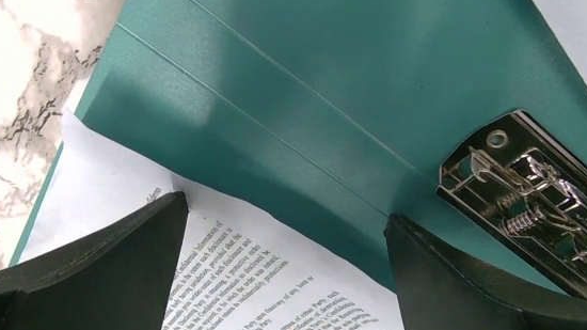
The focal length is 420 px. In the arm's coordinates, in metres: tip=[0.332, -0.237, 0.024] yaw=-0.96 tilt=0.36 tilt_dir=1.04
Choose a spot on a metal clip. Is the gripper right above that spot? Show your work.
Metal clip: pixel (512, 177)
Where the gripper would land: (282, 211)
Error right in the picture ≈ 0.075 m
Error up in the picture ≈ 0.023 m
Picture right, in the arm's axes = (cos(yaw), sin(yaw)) = (cos(-0.96), sin(-0.96)) = (0.574, -0.819)
Picture up, in the arm's axes = (-sin(yaw), cos(yaw)) = (0.819, 0.574)
Move = error right × picture right + error up × picture up = 0.075 × (0.574, -0.819) + 0.023 × (0.819, 0.574) = (0.062, -0.048) m
Target = tip + move = (0.332, -0.237) + (0.062, -0.048) = (0.394, -0.285) m
Distance to move = √(0.062² + (-0.048)²) = 0.078 m
Lined up (within 0.02 m)? 0.078 ≥ 0.02, so no
